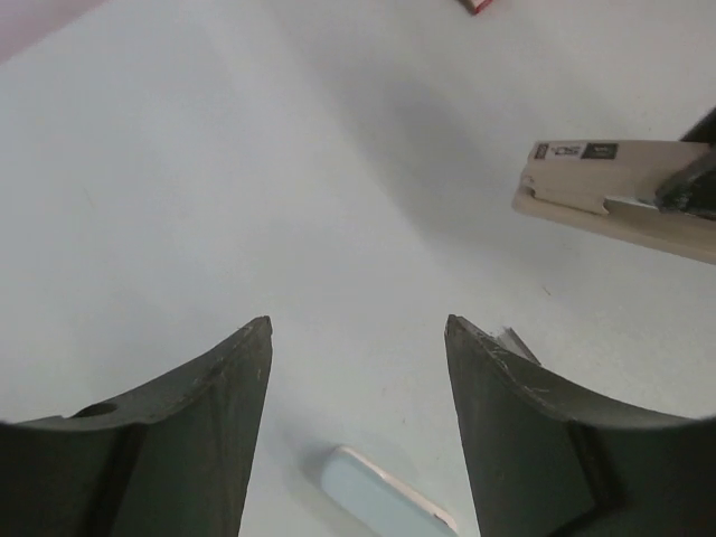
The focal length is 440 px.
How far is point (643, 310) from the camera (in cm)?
33.5
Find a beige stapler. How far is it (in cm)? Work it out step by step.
Location: (628, 190)
Edge pixels: (613, 236), (636, 141)
Apparent size = √((636 − 613)² + (236 − 141)²) = 98 px
Real size ≈ 5.0 cm
Depth = focal length × real size ÷ apparent size = 440 × 5.0 ÷ 98 = 22.4 cm
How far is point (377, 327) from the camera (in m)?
0.347
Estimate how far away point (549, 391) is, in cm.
8.6
